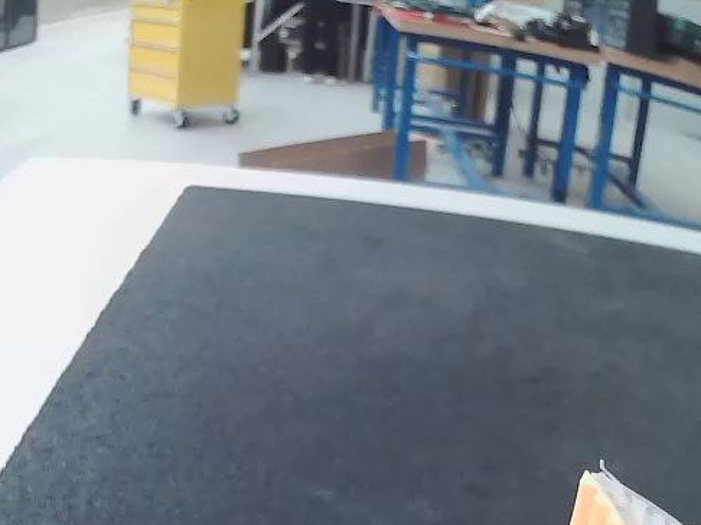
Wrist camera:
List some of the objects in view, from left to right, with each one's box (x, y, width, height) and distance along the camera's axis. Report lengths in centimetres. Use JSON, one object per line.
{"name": "yellow drawer cabinet", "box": [128, 0, 117, 127], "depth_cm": 472.6}
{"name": "blue metal workbench", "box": [588, 49, 113, 179], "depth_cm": 286.3}

